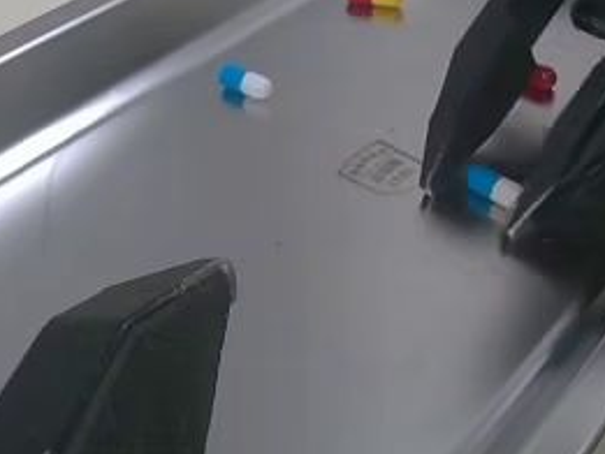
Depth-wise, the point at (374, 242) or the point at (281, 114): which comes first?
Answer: The nearer one is the point at (374, 242).
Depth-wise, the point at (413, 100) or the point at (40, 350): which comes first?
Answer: The nearer one is the point at (40, 350).
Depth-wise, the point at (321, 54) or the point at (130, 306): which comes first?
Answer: The nearer one is the point at (130, 306).
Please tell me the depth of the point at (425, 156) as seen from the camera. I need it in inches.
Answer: Looks like 10 inches.
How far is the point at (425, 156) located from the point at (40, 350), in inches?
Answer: Approximately 7 inches.
